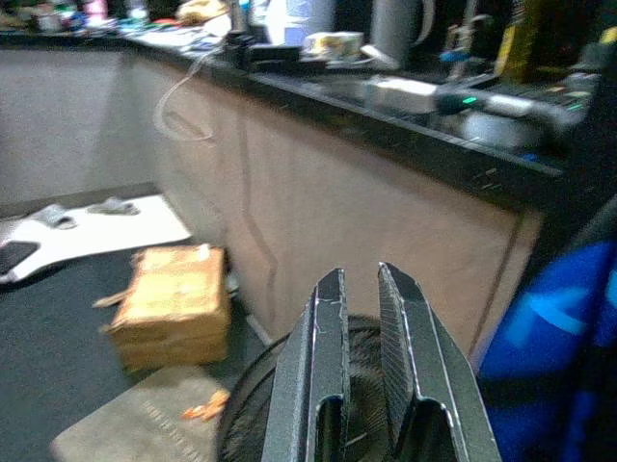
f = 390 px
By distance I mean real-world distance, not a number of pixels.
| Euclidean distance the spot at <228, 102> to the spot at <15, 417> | 923 mm |
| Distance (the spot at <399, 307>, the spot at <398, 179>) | 521 mm |
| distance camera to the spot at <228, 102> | 1030 mm |
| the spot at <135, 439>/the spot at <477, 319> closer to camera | the spot at <477, 319> |
